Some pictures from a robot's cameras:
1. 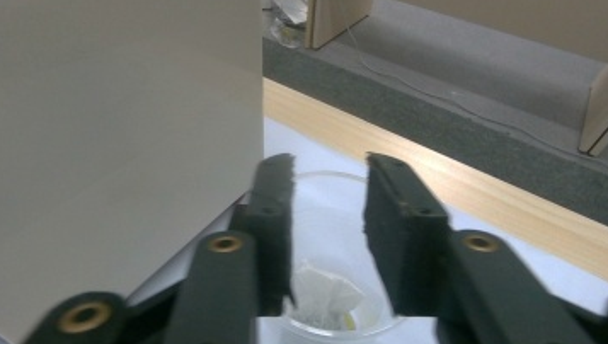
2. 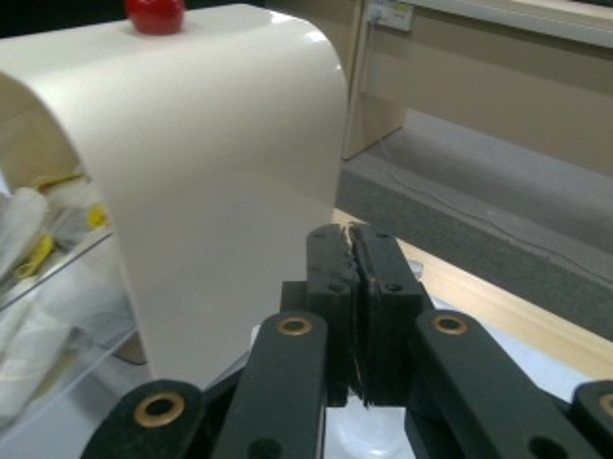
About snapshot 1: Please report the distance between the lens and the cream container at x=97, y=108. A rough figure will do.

Looking through the camera, the cream container at x=97, y=108 is about 124 mm away.

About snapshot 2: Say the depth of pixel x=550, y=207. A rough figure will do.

The z-distance from the camera to pixel x=550, y=207 is 1735 mm.

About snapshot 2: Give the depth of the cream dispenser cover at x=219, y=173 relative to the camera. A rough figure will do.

The cream dispenser cover at x=219, y=173 appears at a camera distance of 182 mm.

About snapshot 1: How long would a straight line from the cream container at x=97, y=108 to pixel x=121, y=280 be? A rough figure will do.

The 3D distance between the cream container at x=97, y=108 and pixel x=121, y=280 comes to 98 mm.

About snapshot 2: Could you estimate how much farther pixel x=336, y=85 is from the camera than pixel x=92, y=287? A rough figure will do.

Pixel x=336, y=85 is more remote from the camera than pixel x=92, y=287 by 69 mm.

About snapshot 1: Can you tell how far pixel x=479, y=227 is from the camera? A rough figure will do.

The camera depth at pixel x=479, y=227 is 267 mm.

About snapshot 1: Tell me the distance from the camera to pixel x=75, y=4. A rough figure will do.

The depth of pixel x=75, y=4 is 102 mm.

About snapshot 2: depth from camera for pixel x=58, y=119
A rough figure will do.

In camera coordinates, pixel x=58, y=119 has a depth of 136 mm.

